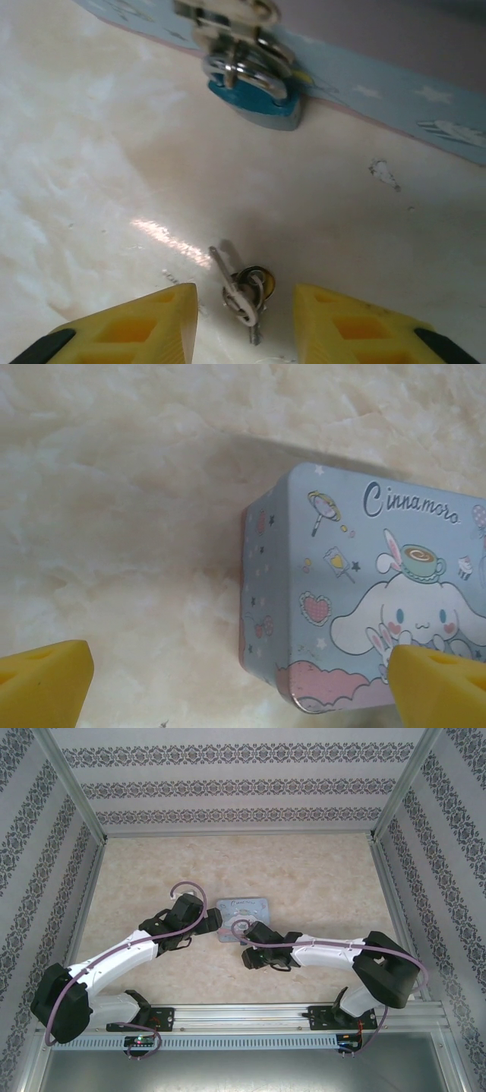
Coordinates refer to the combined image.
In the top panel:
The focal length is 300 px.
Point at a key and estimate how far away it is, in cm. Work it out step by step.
Pixel: (245, 289)
Opposite edges: (223, 298), (275, 283)
Span in pixels = sqrt((275 - 223)^2 + (298 - 283)^2) = 54 px
Real span ≈ 2.0 cm
Depth = focal length * real span / span in pixels = 300 * 2.0 / 54 = 11.1 cm
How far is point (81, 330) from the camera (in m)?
0.064
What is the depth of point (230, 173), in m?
0.108
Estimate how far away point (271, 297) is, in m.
0.106
